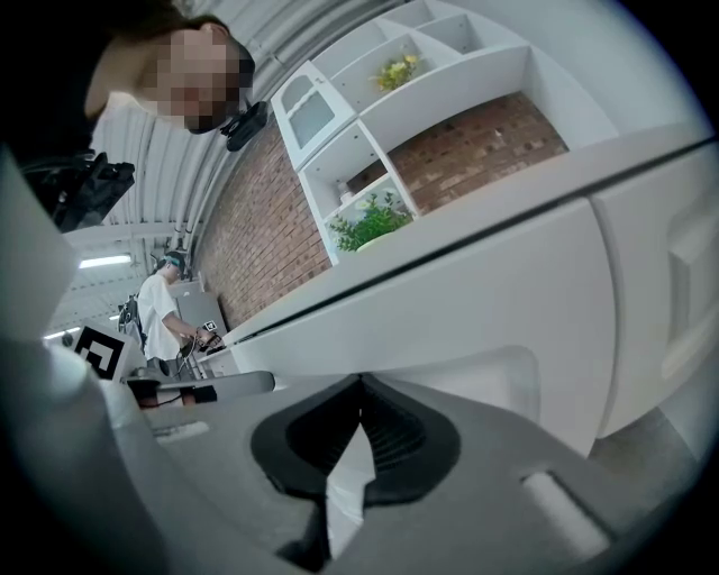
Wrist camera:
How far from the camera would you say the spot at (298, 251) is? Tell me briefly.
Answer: 103.3 centimeters, roughly.
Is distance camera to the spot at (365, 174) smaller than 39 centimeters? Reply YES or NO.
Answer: NO
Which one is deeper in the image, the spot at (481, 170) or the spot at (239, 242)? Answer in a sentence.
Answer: The spot at (239, 242) is the more distant one.
